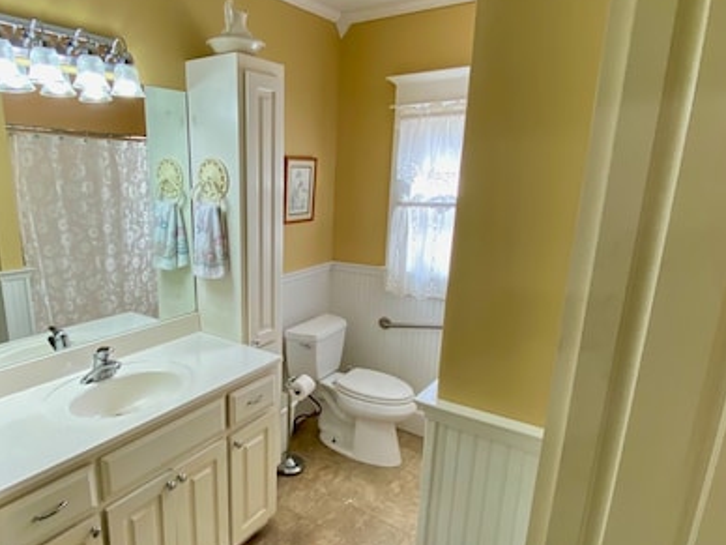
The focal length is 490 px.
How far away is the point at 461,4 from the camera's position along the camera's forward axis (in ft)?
8.82

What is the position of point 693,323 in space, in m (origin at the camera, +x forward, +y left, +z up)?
(0.84, -0.49, -0.08)

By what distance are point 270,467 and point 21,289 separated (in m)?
1.19

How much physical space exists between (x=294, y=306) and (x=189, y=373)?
1.29 m

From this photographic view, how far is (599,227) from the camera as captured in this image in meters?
0.87

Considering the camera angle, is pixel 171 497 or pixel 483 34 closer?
pixel 483 34

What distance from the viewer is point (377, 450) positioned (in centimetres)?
269

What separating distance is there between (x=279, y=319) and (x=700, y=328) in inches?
69.4

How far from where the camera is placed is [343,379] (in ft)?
9.07

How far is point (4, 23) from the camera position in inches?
54.1

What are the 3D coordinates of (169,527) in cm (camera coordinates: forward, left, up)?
(150, 65, -85)

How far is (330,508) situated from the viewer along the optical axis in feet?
7.50

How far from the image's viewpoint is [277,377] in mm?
1915

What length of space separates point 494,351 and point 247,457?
1.10 m

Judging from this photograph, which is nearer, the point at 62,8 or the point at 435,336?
the point at 62,8

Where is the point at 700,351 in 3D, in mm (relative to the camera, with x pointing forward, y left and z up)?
(839, -498, -125)

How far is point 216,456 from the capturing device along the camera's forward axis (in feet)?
5.43

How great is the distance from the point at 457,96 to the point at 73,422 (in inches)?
92.1

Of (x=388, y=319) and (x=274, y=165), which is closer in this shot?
(x=274, y=165)

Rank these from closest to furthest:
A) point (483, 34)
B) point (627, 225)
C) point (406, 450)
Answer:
1. point (627, 225)
2. point (483, 34)
3. point (406, 450)

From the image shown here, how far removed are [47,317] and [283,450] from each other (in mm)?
1458

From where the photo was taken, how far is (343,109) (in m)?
3.08

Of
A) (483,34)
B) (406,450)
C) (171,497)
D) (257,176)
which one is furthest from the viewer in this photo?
(406,450)
